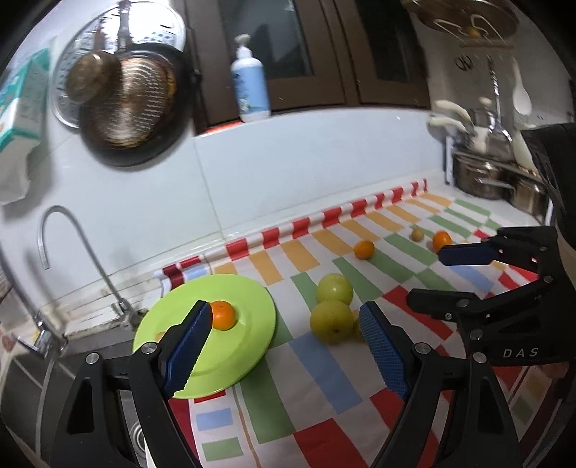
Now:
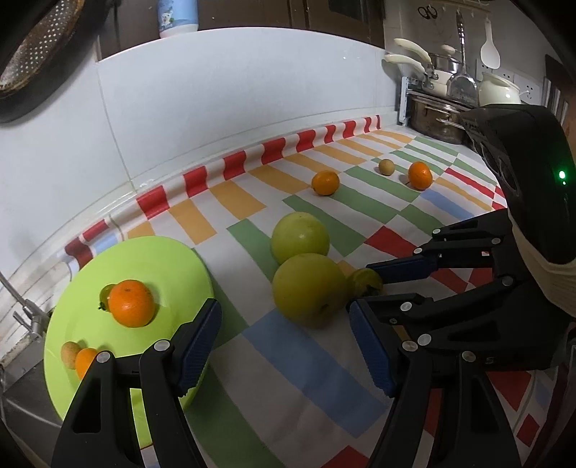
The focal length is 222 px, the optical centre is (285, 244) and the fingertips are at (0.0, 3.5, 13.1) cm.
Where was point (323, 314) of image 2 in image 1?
[335, 335]
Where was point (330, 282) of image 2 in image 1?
[338, 317]
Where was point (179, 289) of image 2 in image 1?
[254, 312]
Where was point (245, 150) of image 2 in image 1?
[309, 216]
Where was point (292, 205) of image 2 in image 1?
[338, 265]
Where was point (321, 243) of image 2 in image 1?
[345, 295]
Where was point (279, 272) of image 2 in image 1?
[315, 309]
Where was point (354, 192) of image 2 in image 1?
[386, 257]
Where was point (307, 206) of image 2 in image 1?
[348, 266]
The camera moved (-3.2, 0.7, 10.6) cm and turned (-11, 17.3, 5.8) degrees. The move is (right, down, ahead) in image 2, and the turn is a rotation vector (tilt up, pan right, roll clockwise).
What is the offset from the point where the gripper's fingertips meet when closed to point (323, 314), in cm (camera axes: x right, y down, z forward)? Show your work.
Match in image 1: (335, 335)
Lens distortion: too large to triangulate
Depth ≈ 13.2 cm
Right of the camera = (x − centre x) × depth ÷ focal length = (323 − 285) × 13.2 ÷ 222 = 2.3 cm
Down from the camera = (y − centre y) × depth ÷ focal length = (314 − 244) × 13.2 ÷ 222 = 4.2 cm
Offset = (right, down, depth) − fingertips = (2.3, 4.2, 13.2) − (0.0, 3.5, 13.1) = (2.3, 0.7, 0.1) cm
Between the fingers? maybe
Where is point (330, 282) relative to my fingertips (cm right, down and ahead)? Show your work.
Match in image 1: (338, 317)
Lens distortion: too large to triangulate
Depth ≈ 13.0 cm
Right of the camera = (x − centre x) × depth ÷ focal length = (330 − 285) × 13.0 ÷ 222 = 2.6 cm
Down from the camera = (y − centre y) × depth ÷ focal length = (282 − 244) × 13.0 ÷ 222 = 2.2 cm
Offset = (right, down, depth) − fingertips = (2.6, 2.2, 13.0) − (0.0, 3.5, 13.1) = (2.6, -1.3, -0.1) cm
Between the fingers? maybe
